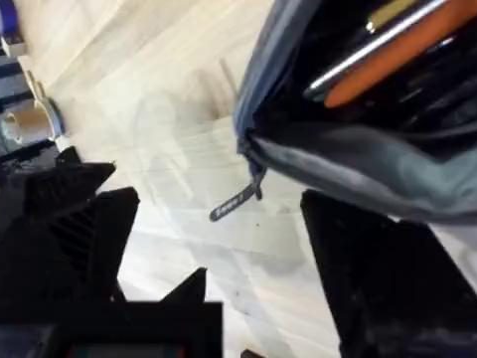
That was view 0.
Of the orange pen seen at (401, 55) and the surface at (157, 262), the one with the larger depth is the surface at (157, 262).
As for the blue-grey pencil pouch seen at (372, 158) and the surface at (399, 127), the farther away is the surface at (399, 127).
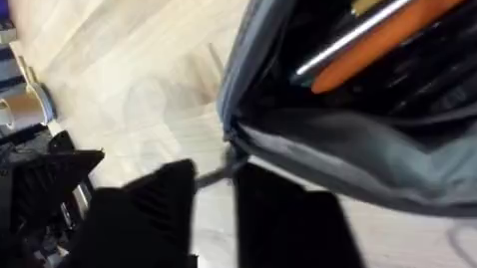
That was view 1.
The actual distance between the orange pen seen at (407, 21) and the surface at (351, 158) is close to 5.3 centimeters.
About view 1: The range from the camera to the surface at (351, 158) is 13.5 centimeters.
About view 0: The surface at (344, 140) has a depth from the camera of 16.0 centimeters.
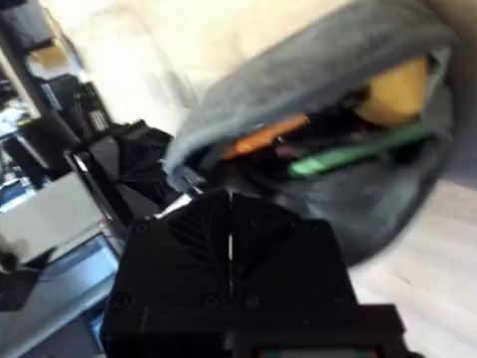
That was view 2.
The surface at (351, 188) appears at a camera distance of 20.0 centimeters.
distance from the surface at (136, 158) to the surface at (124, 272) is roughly 21.5 centimeters
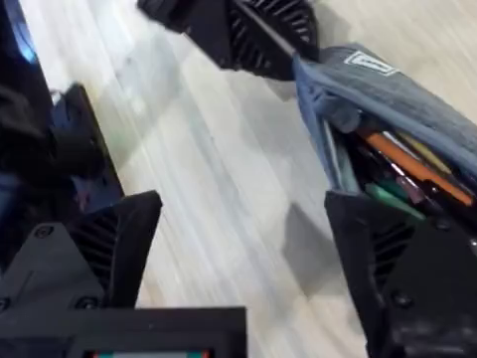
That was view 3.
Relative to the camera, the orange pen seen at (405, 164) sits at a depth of 25.1 centimeters.
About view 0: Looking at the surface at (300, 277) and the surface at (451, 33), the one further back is the surface at (300, 277).
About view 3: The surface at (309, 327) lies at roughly 33.3 centimeters from the camera.
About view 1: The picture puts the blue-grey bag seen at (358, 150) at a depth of 13.8 centimeters.
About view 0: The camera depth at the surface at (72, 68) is 49.9 centimeters.
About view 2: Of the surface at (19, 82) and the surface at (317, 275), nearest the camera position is the surface at (317, 275).
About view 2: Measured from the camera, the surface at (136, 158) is 32.4 centimeters away.
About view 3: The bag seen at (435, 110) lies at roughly 21.2 centimeters from the camera.
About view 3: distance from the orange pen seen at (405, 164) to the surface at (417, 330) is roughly 17.6 centimeters
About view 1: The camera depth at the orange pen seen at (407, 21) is 13.7 centimeters.
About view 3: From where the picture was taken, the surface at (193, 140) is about 41.1 centimeters away.
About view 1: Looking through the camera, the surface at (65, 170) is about 25.3 centimeters away.
